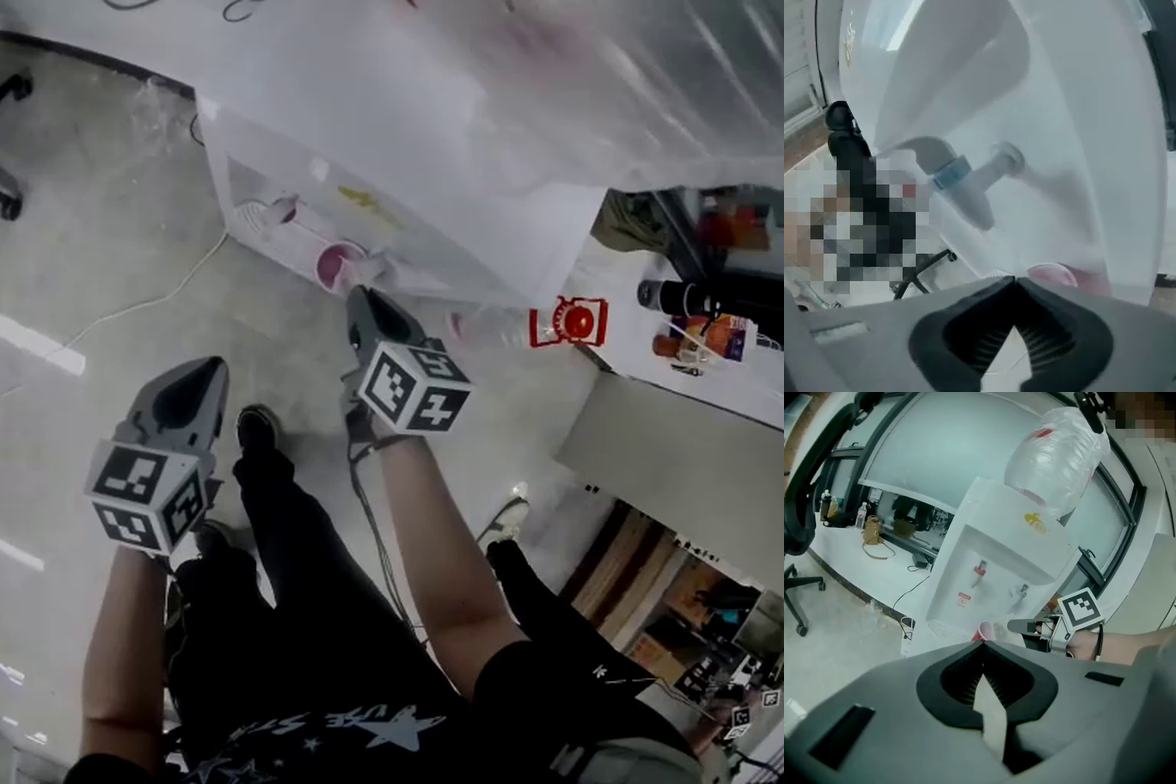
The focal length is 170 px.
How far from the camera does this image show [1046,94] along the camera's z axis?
68 mm

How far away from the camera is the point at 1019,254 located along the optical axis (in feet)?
0.659

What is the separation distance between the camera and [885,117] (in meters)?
0.158

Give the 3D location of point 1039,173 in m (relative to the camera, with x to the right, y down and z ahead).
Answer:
(0.039, -0.015, 0.105)

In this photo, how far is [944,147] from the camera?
0.284ft

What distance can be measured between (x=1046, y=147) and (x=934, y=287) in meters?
1.302

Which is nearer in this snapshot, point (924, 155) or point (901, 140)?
point (924, 155)

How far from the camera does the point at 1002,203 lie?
158 mm

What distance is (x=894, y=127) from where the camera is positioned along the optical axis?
0.544ft

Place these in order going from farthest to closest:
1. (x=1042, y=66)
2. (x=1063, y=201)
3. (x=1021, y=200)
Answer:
1. (x=1021, y=200)
2. (x=1063, y=201)
3. (x=1042, y=66)

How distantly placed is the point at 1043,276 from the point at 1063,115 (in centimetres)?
17.2

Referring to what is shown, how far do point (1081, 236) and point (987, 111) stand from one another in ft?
0.375

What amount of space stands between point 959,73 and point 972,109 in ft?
0.084

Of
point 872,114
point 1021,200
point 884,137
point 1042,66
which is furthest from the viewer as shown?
point 884,137

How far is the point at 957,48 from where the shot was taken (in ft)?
0.252

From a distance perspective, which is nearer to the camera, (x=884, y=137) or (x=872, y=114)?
(x=872, y=114)

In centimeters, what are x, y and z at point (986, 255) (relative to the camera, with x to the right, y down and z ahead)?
(1.0, 10.4, 28.1)

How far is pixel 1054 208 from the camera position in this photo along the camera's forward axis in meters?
0.114

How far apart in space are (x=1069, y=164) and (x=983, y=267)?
27.5cm

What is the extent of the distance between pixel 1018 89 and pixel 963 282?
1.117 m

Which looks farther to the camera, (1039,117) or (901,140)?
(901,140)

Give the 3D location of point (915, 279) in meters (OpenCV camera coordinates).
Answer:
(-0.450, 0.553, 1.044)

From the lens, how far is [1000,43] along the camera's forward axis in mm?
63
